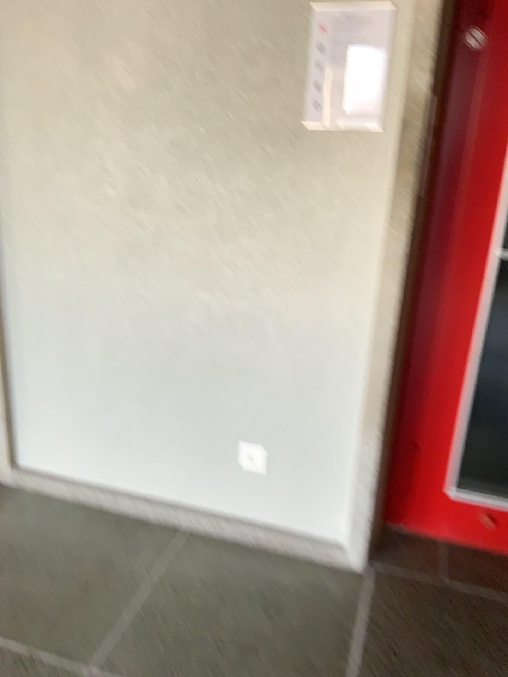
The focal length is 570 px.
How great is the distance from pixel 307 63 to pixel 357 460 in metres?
1.20

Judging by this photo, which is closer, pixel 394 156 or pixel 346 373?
pixel 394 156

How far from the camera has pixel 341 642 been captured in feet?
5.44

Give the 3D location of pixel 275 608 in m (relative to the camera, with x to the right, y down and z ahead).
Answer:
(0.06, 0.85, 1.77)

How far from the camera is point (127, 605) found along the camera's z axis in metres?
1.75

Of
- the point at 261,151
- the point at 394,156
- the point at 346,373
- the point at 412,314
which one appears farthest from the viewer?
the point at 412,314

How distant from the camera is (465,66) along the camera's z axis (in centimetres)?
163

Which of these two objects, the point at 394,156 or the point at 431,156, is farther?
the point at 431,156

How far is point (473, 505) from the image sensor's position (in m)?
2.03

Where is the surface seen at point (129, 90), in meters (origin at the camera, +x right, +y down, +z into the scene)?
(-0.38, -0.75, 1.73)

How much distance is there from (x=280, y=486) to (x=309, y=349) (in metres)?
0.52

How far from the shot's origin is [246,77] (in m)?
1.61

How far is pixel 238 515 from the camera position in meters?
2.06

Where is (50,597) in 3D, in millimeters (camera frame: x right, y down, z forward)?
(-637, 812, 1766)

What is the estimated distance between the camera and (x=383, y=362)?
1.70 meters

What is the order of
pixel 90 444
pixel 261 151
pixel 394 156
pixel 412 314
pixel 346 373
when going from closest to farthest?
1. pixel 394 156
2. pixel 261 151
3. pixel 346 373
4. pixel 412 314
5. pixel 90 444

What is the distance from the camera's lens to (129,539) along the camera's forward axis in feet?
6.70

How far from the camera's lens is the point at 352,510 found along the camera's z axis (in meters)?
1.90

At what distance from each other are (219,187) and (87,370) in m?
0.84

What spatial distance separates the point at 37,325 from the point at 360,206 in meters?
1.24

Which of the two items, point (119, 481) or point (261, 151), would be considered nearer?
point (261, 151)

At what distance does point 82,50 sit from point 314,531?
174 centimetres

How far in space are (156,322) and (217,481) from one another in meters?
0.61
